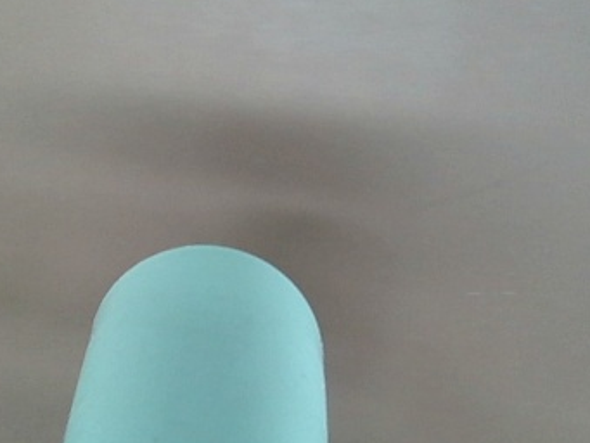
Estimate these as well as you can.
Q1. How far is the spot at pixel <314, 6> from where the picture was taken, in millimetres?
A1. 338 millimetres

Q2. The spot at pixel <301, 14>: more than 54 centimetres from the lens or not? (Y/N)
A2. N

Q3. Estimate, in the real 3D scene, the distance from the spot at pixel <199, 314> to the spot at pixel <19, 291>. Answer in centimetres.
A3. 26.1 centimetres

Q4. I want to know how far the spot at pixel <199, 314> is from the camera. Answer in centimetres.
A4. 15.3 centimetres

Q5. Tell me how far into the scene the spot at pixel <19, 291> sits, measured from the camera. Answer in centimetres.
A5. 37.4 centimetres

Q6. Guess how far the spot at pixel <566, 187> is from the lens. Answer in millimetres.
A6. 360 millimetres

